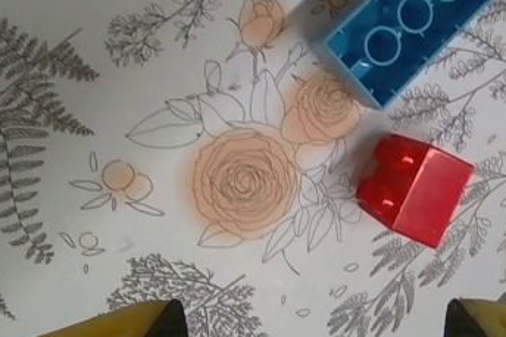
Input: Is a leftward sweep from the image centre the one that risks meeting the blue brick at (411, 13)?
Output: No
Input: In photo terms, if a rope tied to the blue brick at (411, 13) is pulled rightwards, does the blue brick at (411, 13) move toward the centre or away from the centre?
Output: Away from the centre
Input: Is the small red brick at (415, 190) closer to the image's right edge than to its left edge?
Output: Yes
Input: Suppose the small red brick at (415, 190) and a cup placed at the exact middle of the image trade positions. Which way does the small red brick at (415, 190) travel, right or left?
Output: Left
